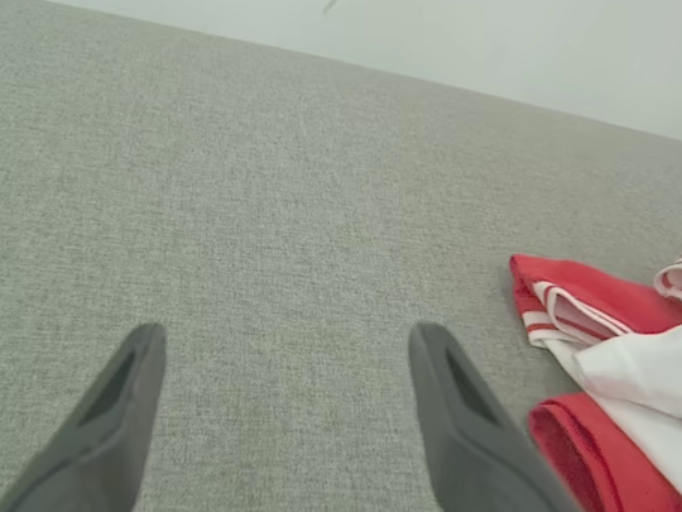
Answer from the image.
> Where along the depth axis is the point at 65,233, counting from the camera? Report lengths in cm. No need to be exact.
23 centimetres.
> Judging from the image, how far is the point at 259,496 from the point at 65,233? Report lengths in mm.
127 millimetres.
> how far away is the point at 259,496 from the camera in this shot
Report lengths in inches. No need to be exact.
7 inches.
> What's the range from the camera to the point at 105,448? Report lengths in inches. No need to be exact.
3 inches.
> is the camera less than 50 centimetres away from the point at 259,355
Yes.
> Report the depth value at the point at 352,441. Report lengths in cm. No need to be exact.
21 centimetres.
